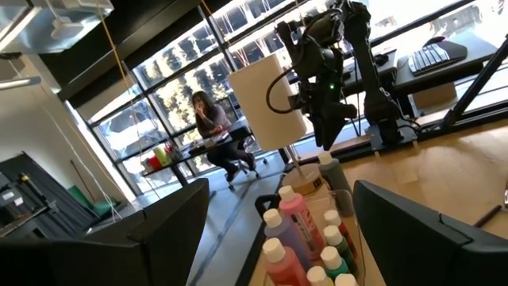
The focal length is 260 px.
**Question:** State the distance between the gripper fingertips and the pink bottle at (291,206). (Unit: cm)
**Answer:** 40.1

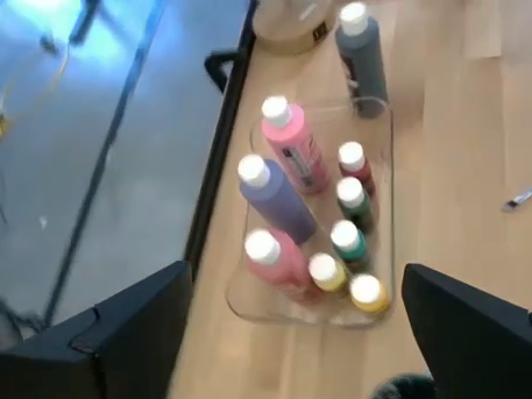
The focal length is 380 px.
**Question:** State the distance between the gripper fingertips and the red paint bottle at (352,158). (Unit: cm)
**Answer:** 31.9

